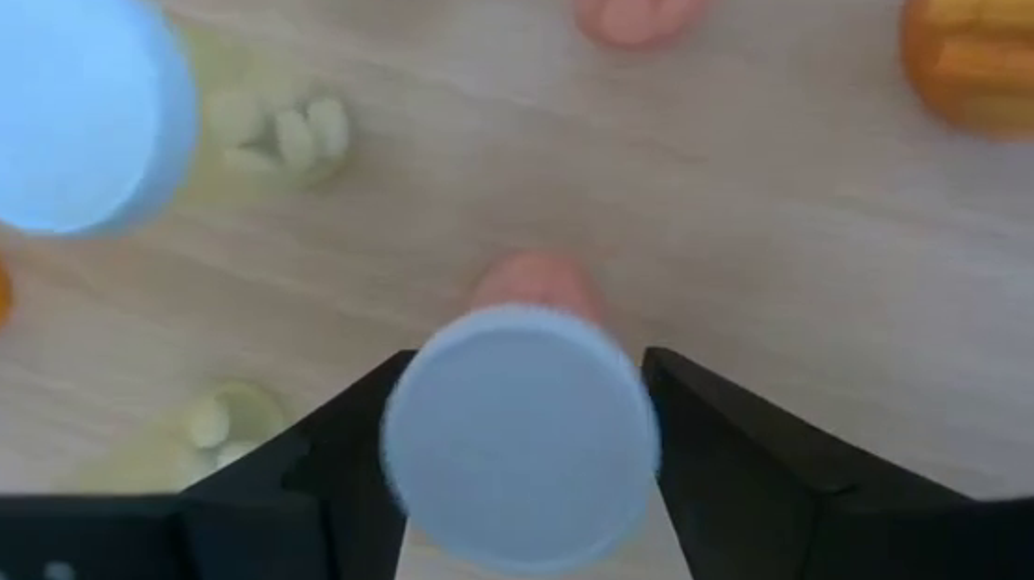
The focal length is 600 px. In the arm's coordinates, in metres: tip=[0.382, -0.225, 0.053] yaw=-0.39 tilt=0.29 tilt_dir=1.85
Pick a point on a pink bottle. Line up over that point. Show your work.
Pink bottle: pixel (521, 435)
Spot straight below the gripper: (534, 375)
Gap right in the image: about 0.001 m
Gap up in the image: about 0.005 m (measured parallel to the ground, though from here the point appears below the landing spot)
Image right, in the arm's axes = (cos(yaw), sin(yaw)) = (cos(-0.39), sin(-0.39)) = (0.925, -0.380)
Image up, in the arm's axes = (-sin(yaw), cos(yaw)) = (0.380, 0.925)
Move = gap right * image right + gap up * image up = 0.001 * (0.925, -0.380) + 0.005 * (0.380, 0.925) = (0.003, 0.004) m
New position = tip + move = (0.382, -0.225) + (0.003, 0.004) = (0.385, -0.221) m
Length of the move = sqrt(0.003^2 + 0.004^2) = 0.005 m
Lined up before the move (within 0.02 m)? 0.005 < 0.02, so yes
